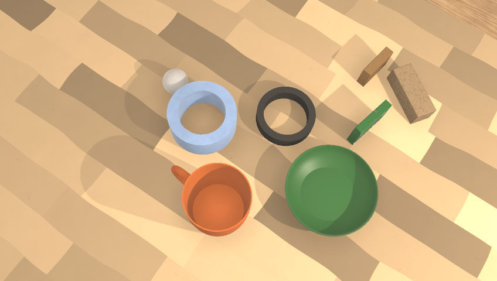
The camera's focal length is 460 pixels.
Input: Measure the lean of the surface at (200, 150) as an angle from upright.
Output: 0 deg
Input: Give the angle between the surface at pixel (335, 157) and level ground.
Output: 36 deg
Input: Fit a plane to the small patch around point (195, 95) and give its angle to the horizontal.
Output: 90 deg
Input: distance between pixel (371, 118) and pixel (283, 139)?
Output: 0.142 m
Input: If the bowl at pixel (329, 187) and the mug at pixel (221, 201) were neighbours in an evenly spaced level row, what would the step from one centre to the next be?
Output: 0.177 m
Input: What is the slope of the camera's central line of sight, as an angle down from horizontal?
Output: 70 deg
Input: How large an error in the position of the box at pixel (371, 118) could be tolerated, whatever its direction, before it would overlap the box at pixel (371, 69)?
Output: 0.053 m
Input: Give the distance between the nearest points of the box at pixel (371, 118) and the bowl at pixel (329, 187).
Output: 0.025 m
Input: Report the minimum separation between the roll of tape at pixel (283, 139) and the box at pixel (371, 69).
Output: 0.100 m
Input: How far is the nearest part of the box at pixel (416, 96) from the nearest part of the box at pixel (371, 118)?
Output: 0.043 m
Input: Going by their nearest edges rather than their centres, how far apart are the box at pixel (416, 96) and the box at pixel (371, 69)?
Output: 0.018 m
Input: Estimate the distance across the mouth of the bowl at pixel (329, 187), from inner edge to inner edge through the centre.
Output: 0.142 m
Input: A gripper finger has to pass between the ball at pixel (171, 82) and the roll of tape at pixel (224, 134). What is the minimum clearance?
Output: 0.005 m
